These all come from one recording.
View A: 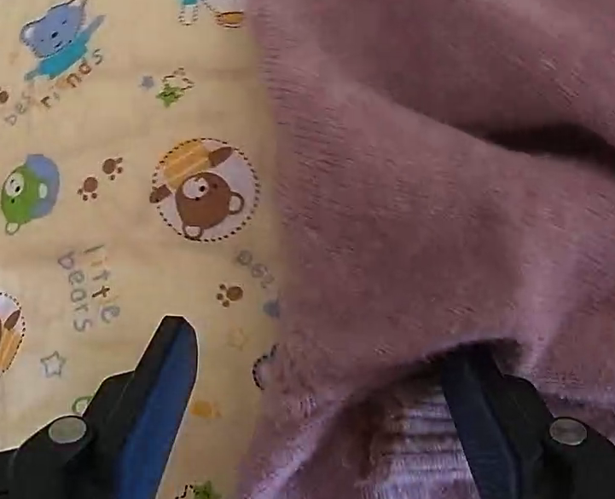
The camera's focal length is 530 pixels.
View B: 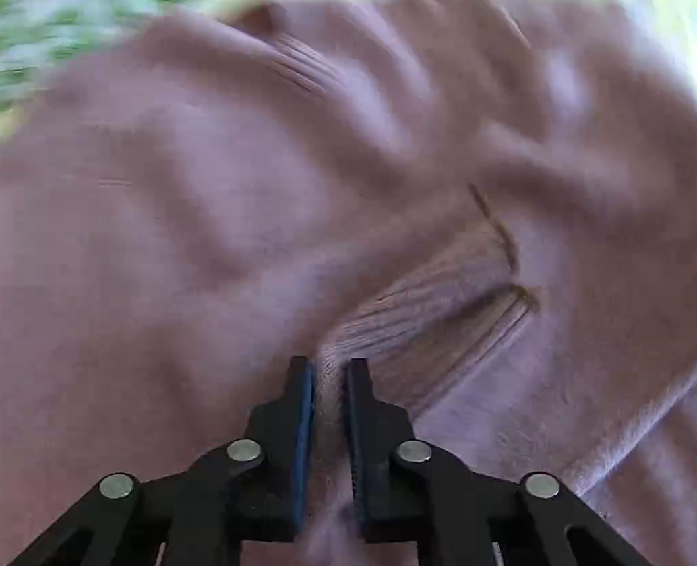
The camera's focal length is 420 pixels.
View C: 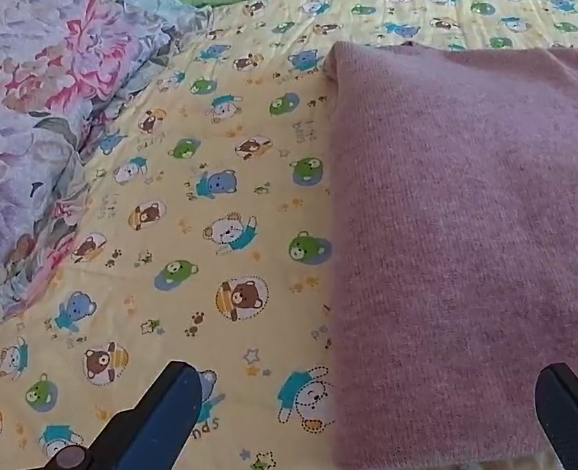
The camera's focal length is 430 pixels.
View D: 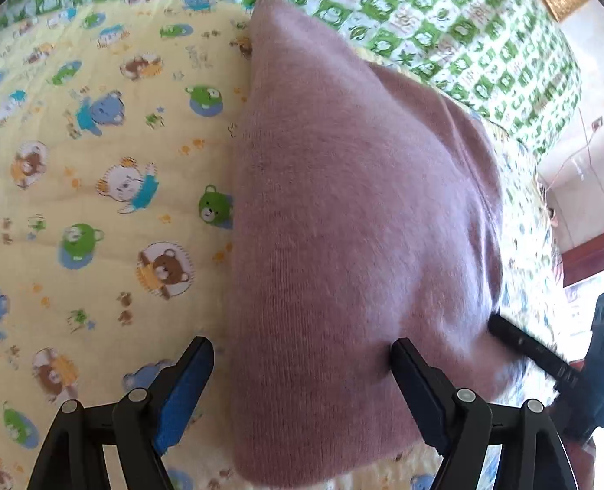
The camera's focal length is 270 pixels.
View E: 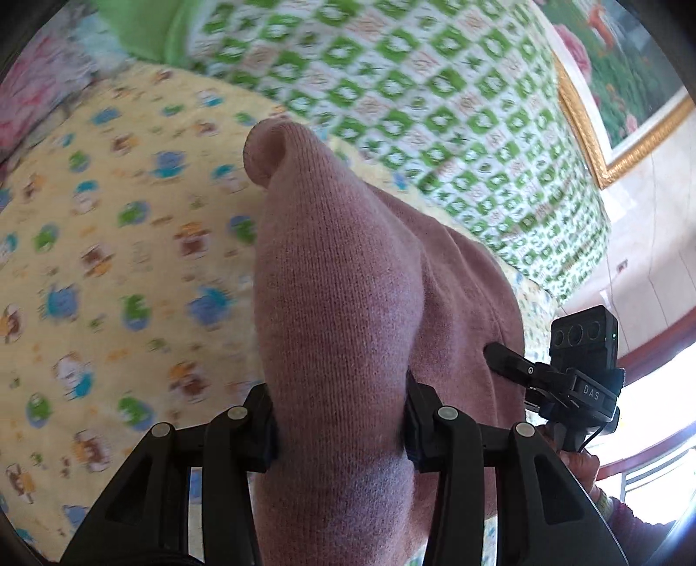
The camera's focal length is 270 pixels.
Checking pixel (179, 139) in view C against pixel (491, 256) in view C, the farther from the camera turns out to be pixel (179, 139) in view C.
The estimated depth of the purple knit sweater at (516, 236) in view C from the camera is 161 mm.
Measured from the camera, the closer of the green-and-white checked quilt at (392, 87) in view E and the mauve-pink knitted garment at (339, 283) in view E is the mauve-pink knitted garment.
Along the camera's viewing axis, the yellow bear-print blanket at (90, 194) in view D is 108 mm out.
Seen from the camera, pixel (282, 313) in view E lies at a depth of 82 mm.
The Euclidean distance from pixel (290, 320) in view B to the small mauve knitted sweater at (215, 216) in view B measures 55 mm.
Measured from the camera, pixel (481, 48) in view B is 187 mm away.
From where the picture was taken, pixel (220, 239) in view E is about 210 mm away.
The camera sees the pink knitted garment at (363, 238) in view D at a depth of 112 mm.
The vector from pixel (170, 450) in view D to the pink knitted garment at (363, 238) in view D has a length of 138 mm.
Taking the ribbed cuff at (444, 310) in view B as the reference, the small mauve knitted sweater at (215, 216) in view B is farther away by 28 mm.
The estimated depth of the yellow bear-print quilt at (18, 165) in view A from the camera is 170 mm.
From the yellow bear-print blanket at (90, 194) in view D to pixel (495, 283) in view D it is 287 mm.
